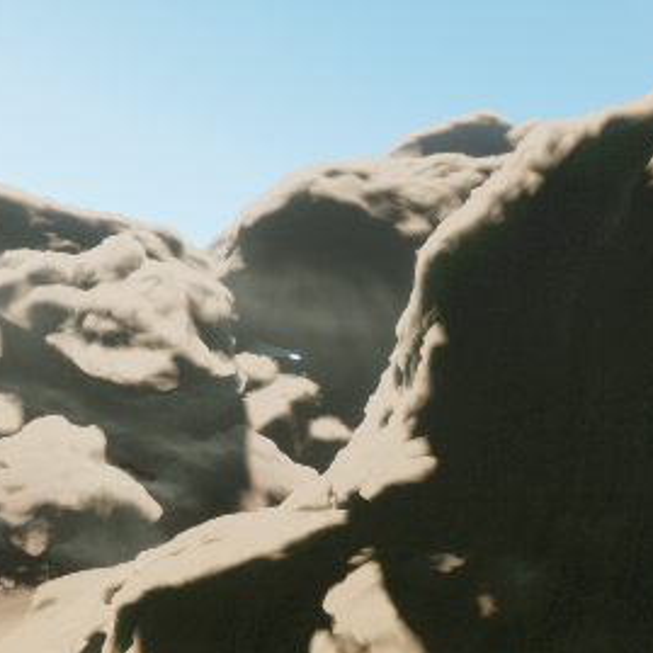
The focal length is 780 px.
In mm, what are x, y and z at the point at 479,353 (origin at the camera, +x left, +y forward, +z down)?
(-6797, 34539, 1033)

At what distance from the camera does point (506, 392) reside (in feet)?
113

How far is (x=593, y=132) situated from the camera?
32.7 m

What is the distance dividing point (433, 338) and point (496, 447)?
5.51 m

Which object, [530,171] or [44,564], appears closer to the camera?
[530,171]

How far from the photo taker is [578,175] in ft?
110

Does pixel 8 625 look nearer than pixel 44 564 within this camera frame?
Yes

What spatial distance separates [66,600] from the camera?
52.7m

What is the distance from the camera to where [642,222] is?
99.9 feet

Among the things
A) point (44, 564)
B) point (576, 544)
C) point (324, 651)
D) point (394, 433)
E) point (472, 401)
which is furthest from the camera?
point (44, 564)

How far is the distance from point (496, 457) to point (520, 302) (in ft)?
22.8

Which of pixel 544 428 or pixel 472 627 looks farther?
pixel 544 428

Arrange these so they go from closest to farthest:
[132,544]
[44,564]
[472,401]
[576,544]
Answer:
[576,544], [472,401], [44,564], [132,544]

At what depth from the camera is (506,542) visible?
3345cm

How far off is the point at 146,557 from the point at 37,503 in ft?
90.4

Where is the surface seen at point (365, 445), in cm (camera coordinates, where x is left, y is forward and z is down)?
(-213, 4236, 615)

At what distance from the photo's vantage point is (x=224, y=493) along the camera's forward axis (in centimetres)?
8212

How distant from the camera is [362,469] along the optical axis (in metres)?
35.8

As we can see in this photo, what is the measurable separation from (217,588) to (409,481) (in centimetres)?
896

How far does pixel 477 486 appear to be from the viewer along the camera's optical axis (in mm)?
34246

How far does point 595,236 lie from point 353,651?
19720mm

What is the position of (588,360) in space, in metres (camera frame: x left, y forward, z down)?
(-11.23, 33.36, 1.31)

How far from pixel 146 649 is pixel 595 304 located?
22.9 m
